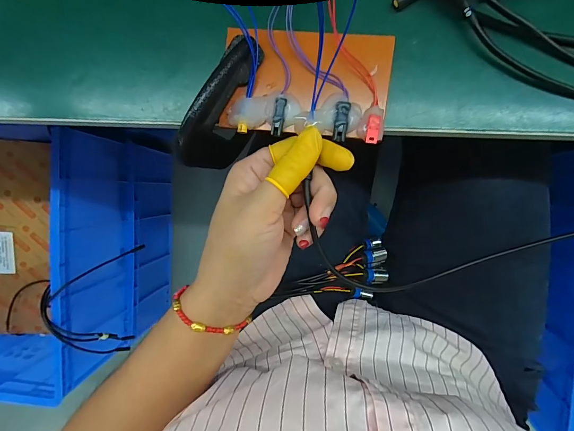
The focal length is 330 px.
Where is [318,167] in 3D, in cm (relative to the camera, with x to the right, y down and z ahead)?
(2.3, -3.4, 23.8)

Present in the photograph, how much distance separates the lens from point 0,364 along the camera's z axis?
28.49 inches

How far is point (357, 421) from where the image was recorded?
19.6 centimetres

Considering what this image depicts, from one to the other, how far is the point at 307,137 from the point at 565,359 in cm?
60.4

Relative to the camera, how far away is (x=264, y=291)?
9.77 inches

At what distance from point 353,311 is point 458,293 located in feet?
0.366

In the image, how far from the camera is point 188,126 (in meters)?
0.220

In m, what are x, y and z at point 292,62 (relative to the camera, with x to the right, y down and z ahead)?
(0.004, -0.109, 0.237)

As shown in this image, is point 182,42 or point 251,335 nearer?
point 182,42

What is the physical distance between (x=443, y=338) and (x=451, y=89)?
10.00 inches

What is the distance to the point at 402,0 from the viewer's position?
231 millimetres

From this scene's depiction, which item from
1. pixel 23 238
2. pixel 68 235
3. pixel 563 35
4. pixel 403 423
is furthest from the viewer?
pixel 23 238

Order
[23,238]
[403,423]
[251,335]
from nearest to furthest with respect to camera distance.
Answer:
[403,423] → [251,335] → [23,238]

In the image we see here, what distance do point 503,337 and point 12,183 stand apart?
0.951 metres

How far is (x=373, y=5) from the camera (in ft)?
0.777

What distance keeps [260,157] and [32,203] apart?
755mm

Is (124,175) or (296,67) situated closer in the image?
(296,67)

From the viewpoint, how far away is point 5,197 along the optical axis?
2.425 feet

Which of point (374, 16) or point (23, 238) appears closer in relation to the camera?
point (374, 16)

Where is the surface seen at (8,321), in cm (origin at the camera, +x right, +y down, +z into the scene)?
(-64.9, 24.6, 77.4)

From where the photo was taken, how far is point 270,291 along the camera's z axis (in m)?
0.254

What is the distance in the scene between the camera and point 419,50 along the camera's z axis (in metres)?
0.237

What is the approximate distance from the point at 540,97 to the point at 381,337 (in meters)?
0.239
